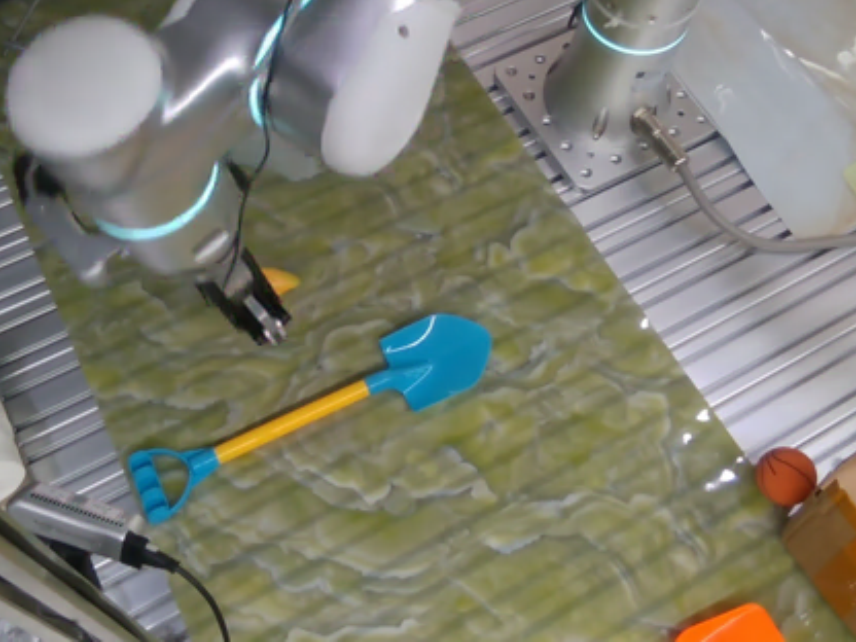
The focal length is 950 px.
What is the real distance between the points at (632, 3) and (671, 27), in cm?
6.3
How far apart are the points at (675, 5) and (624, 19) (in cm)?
5.6
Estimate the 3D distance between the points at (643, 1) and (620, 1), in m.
0.03
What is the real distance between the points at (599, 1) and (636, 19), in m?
0.05
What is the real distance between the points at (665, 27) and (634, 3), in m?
0.05
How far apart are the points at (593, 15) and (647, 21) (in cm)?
6.7
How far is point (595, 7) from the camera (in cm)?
106.6
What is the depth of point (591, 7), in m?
1.07
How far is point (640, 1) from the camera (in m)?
1.01
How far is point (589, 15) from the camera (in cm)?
108.6
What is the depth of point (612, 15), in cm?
105.0
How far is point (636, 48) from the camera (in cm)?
107.4
